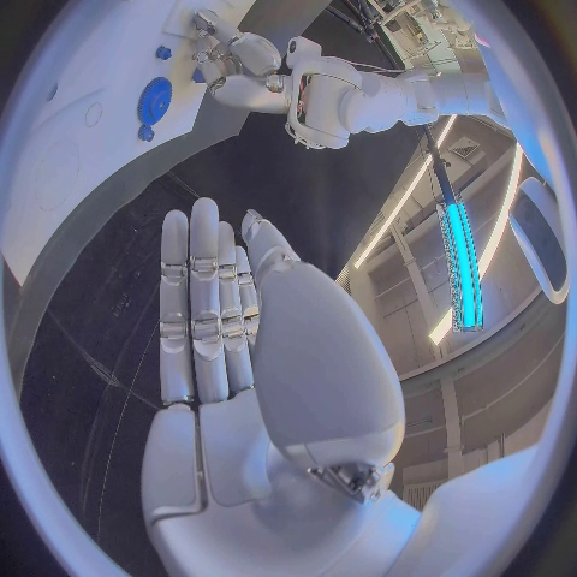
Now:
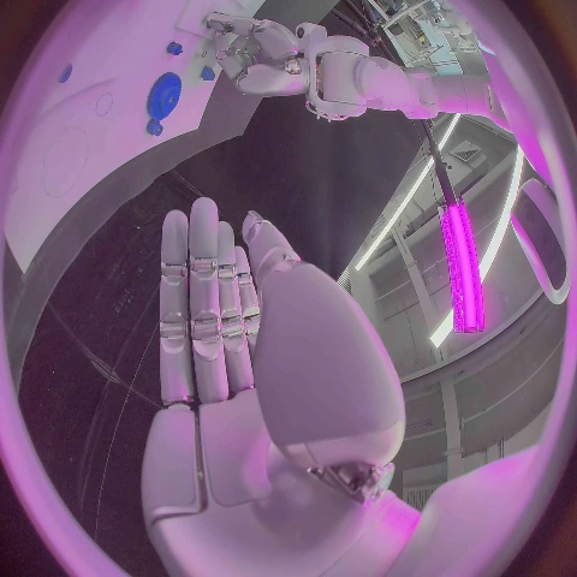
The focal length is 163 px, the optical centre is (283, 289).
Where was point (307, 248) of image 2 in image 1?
[305, 246]
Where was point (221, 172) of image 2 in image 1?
[218, 172]
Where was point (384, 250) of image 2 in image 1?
[382, 248]
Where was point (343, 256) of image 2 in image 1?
[341, 255]
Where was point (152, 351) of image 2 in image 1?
[151, 353]
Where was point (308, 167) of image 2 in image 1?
[305, 166]
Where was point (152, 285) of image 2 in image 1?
[150, 287]
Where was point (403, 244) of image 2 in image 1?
[402, 241]
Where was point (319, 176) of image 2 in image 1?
[316, 174]
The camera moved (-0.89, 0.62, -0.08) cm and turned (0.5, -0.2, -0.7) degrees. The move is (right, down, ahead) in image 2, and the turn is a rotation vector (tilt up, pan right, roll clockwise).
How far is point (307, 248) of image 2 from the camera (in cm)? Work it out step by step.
Same point in image 1: (305, 246)
Lens distortion: too large to triangulate
Estimated depth ≈ 130.2 cm
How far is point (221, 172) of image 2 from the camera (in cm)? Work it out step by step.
Same point in image 1: (218, 172)
Lens distortion: too large to triangulate
Estimated depth ≈ 88.9 cm
